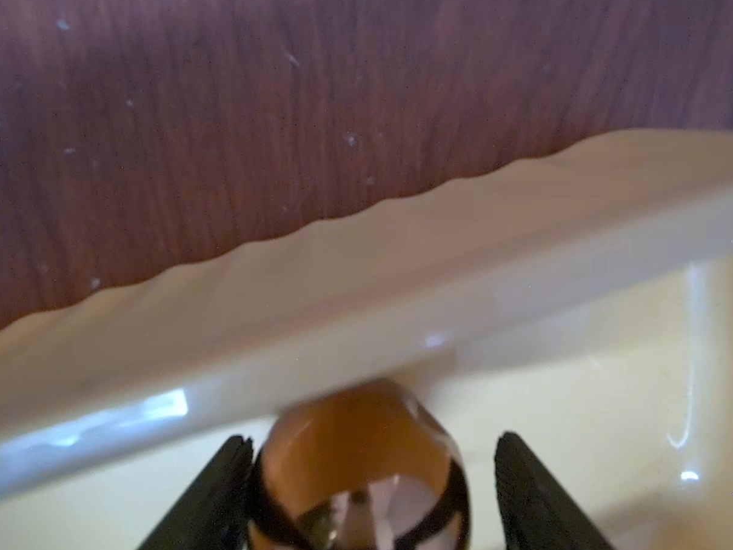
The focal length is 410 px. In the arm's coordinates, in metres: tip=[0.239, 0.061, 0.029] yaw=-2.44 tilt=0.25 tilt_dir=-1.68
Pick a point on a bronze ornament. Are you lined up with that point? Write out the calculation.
Bronze ornament: at (358, 499)
Spot straight below the gripper: (379, 460)
Error right in the picture: about -0.007 m
Error up in the picture: about 0.015 m (measured parallel to the ground, though from here the point appears below the landing spot)
Picture right, in the arm's axes = (cos(yaw), sin(yaw)) = (cos(-2.44), sin(-2.44)) = (-0.764, -0.645)
Picture up, in the arm's axes = (-sin(yaw), cos(yaw)) = (0.645, -0.764)
Move = error right * picture right + error up * picture up = -0.007 * (-0.764, -0.645) + 0.015 * (0.645, -0.764) = (0.015, -0.007) m
Goal = tip + move = (0.239, 0.061) + (0.015, -0.007) = (0.254, 0.054) m
Length of the move = sqrt(0.015^2 + (-0.007)^2) = 0.017 m
Lined up (within 0.02 m)? 0.017 < 0.02, so yes
